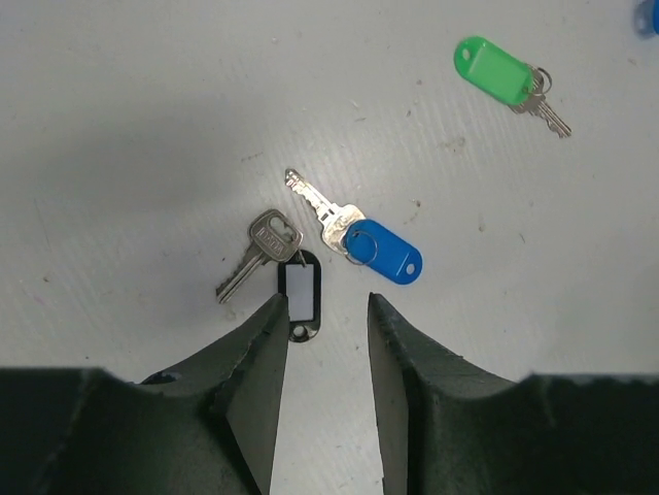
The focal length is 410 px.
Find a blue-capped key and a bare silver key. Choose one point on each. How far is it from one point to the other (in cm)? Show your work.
Blue-capped key: pixel (372, 244), depth ≈ 20.9 cm
Bare silver key: pixel (275, 237), depth ≈ 20.1 cm
Gap in the image plane ≈ 4.9 cm
Depth gap = 20.9 − 20.1 = 0.8 cm
Distance = √(gap in the image plane² + depth gap²) = √(4.9² + 0.8²) = 5.0 cm
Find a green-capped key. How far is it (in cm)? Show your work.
Location: (484, 64)
Opposite edges: (482, 89), (504, 52)
Apparent size = √((504 − 482)² + (89 − 52)²) = 43 px
Physical size ≈ 2.2 cm
Distance = focal length × physical size / apparent size = 410 × 2.2 / 43 = 21.0 cm
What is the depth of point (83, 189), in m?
0.18
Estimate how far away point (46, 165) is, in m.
0.17
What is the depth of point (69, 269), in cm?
17.9
